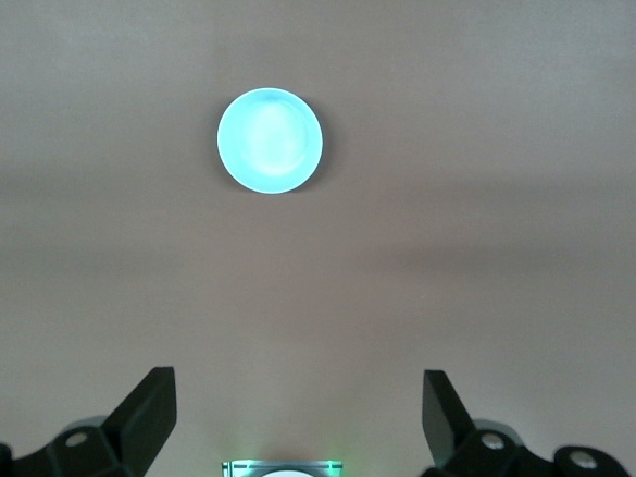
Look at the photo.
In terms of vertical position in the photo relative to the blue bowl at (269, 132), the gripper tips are further down.
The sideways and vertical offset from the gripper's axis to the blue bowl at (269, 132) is 6 cm to the left and 13 cm up.
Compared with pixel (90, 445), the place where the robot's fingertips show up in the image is higher.
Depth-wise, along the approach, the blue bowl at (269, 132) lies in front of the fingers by 37 cm.
